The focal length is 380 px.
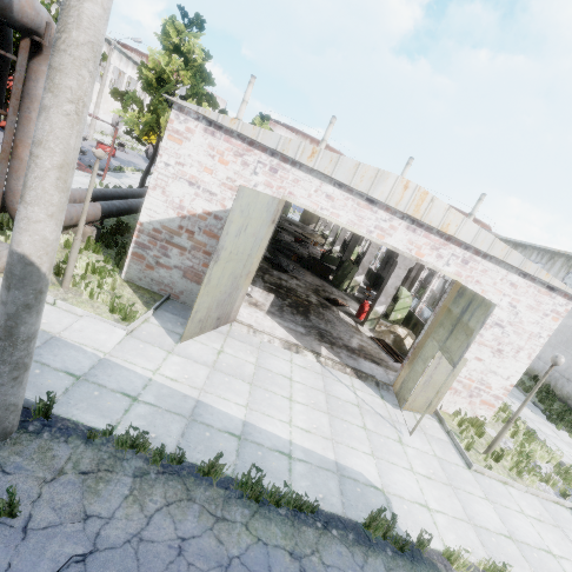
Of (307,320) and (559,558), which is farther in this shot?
(307,320)

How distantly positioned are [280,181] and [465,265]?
5.79m

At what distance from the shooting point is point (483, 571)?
6043 millimetres

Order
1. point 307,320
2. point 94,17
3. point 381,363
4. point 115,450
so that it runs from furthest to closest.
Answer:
point 307,320 > point 381,363 > point 115,450 > point 94,17

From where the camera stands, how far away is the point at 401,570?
538 centimetres

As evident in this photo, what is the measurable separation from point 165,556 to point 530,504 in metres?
9.07

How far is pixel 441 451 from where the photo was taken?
947 centimetres

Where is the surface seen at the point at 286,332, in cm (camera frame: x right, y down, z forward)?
(3, 158, 1247)

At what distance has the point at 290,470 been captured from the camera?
6460mm

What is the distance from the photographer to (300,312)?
50.0 feet

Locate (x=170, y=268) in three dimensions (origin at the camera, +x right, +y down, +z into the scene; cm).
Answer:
(-337, -46, 1112)

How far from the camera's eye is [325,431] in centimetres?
809

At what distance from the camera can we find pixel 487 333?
1142 centimetres

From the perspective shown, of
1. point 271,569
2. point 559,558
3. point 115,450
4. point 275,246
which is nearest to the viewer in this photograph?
point 271,569

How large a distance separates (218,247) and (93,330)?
3.14m

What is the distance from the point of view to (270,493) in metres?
5.61

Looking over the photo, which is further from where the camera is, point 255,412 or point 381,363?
point 381,363

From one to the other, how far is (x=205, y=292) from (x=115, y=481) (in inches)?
182

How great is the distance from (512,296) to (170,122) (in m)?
10.7

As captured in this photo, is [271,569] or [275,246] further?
[275,246]

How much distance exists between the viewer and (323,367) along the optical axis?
11.3 meters

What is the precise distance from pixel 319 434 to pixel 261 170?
692 centimetres

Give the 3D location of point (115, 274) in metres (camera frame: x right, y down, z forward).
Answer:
(-4.46, -0.26, 10.02)
